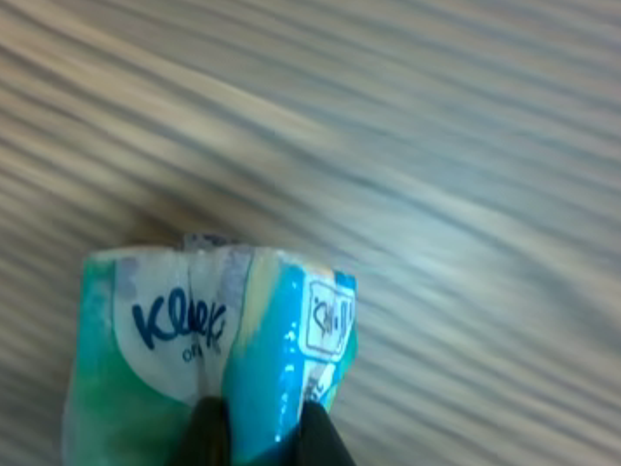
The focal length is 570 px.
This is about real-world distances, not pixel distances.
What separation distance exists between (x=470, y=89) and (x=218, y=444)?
9.4cm

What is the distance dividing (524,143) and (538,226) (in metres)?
0.019

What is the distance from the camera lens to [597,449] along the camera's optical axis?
0.125 m

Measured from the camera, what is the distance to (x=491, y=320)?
0.125m

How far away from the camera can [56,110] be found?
0.117m

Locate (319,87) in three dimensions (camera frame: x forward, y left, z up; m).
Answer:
(0.125, -0.002, 0.032)

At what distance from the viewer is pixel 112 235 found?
0.116 m

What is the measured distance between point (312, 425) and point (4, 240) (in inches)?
2.98

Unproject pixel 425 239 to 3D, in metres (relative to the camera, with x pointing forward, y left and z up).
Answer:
(0.124, -0.025, -0.001)

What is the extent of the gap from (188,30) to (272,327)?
74mm

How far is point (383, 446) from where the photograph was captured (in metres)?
0.119

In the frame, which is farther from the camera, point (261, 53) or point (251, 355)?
point (261, 53)

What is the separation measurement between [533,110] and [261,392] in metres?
0.092

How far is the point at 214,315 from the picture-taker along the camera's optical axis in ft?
0.285

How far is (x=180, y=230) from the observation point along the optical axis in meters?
0.118

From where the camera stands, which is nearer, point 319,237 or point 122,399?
point 122,399

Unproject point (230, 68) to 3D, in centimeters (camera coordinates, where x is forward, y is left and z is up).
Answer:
(12.3, 1.8, 3.6)

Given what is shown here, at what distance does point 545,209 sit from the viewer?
12.9 centimetres

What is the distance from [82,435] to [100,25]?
0.085 m

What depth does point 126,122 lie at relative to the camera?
0.118m
